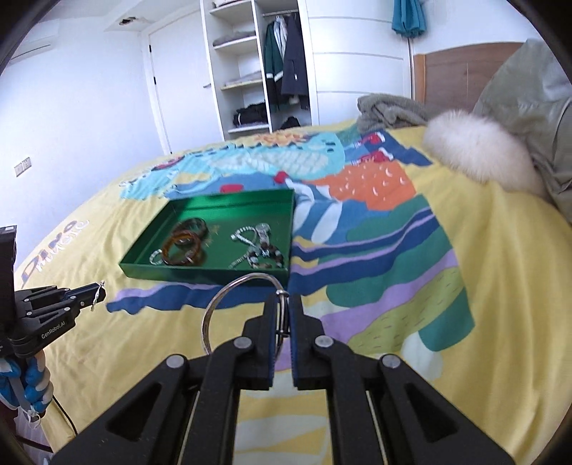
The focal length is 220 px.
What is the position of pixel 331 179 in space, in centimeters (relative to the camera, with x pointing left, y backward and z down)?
(-11.4, -49.1, -14.4)

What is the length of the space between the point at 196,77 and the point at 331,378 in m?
2.567

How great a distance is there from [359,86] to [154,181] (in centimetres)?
136.6

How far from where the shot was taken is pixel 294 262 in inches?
11.75

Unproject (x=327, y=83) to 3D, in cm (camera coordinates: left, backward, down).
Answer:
(-29.9, -118.4, -105.9)

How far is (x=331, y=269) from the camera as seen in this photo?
0.926 ft

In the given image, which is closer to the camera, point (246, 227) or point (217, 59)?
point (246, 227)

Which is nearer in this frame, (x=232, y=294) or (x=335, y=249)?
(x=232, y=294)

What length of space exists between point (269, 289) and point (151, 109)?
9.187ft

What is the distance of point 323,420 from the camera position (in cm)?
14.3

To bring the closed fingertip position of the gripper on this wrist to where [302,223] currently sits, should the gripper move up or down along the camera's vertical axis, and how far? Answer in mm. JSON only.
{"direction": "up", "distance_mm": 65}

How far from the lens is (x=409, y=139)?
0.509 metres

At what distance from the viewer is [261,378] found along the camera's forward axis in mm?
63

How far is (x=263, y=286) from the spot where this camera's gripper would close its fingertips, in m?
0.162

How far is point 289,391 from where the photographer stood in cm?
17.0

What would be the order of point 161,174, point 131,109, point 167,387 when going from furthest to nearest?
point 131,109, point 161,174, point 167,387

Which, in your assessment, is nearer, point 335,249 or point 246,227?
point 335,249

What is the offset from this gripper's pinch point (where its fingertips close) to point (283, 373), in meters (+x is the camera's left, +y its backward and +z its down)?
(0.001, -0.059, 0.094)

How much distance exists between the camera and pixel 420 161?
360mm

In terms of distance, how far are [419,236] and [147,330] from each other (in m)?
0.386

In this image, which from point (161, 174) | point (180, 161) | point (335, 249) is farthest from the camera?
point (180, 161)

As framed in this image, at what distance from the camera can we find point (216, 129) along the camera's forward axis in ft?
6.756

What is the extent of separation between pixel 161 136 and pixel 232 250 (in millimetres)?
2629

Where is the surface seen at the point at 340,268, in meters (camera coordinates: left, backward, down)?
(-0.075, -0.279, 0.036)

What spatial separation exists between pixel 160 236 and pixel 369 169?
49.2 centimetres

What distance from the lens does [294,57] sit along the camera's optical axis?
1.119 m

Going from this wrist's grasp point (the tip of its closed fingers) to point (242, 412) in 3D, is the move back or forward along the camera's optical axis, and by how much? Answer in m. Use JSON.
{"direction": "forward", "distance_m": 0.028}
